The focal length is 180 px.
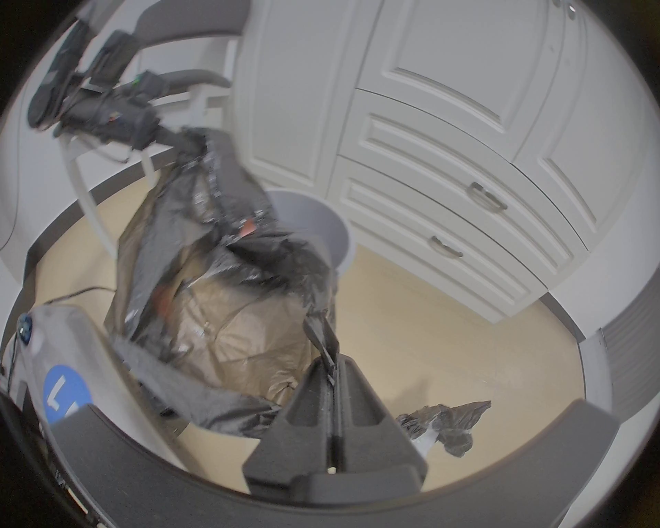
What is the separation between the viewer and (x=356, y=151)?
41.9 centimetres

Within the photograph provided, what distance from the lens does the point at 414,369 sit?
38.5cm

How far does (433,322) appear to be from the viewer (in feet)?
1.61

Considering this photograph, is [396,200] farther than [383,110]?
Yes

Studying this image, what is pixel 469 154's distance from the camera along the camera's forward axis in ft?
0.97

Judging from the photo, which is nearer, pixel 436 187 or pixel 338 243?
pixel 338 243

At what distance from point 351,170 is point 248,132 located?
16.20 inches

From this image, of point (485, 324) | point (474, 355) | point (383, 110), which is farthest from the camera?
point (485, 324)

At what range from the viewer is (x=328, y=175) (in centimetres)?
50.4

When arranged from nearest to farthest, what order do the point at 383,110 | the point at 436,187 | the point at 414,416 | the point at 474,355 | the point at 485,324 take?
the point at 414,416, the point at 383,110, the point at 436,187, the point at 474,355, the point at 485,324

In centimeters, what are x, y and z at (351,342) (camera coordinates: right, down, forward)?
(5.2, 18.4, 40.4)

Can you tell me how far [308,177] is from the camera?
537mm

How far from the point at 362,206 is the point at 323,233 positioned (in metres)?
0.25

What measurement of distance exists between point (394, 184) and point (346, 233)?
268mm

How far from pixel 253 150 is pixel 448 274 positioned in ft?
2.63

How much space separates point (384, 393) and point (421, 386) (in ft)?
0.35

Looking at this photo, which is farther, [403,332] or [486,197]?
[403,332]

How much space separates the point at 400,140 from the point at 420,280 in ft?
1.46

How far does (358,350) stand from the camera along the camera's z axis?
0.39 metres

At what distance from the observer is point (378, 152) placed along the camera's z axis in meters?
0.40

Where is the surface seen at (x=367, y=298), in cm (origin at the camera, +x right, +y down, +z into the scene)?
(10.6, 9.6, 49.5)

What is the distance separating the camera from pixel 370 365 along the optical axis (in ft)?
1.23

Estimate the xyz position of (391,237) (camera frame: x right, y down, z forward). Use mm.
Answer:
(191, -87, 538)
